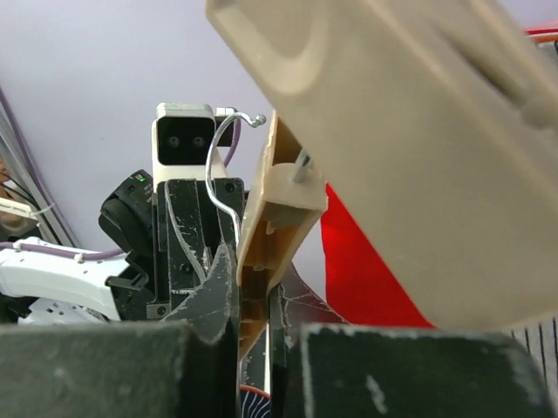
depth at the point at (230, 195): 10.3 inches
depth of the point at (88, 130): 26.6 inches
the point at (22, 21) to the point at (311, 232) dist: 24.7 inches
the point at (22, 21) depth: 23.9 inches
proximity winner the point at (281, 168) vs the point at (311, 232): The point at (281, 168)
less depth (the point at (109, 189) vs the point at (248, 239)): The point at (248, 239)
